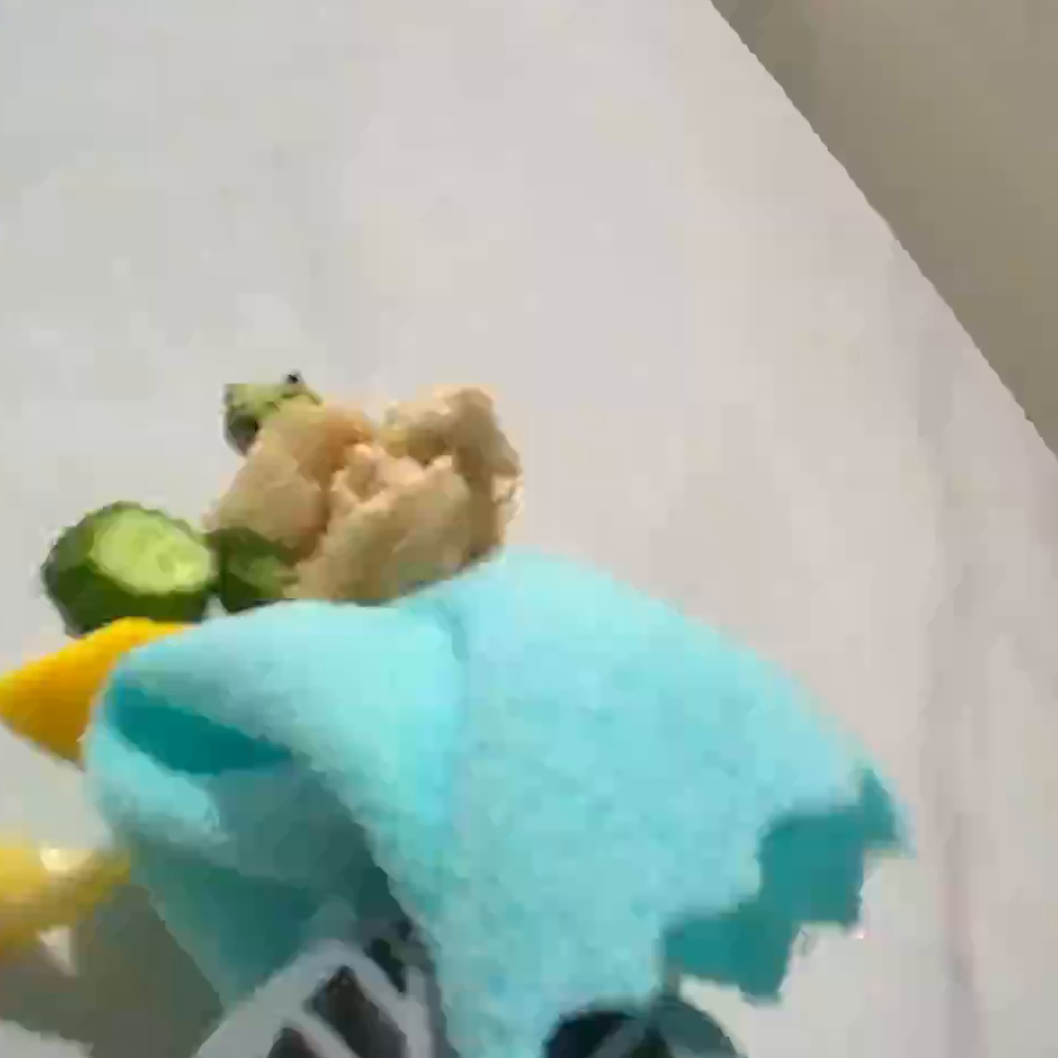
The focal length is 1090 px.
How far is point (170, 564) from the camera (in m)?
0.182
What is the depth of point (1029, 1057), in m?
0.295
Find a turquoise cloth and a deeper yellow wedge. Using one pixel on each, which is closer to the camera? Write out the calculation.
Turquoise cloth: at (530, 761), depth ≈ 8.8 cm
Deeper yellow wedge: at (43, 699), depth ≈ 15.8 cm
Depths: 8.8 < 15.8
Closer to the camera: turquoise cloth
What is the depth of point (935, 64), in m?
0.890
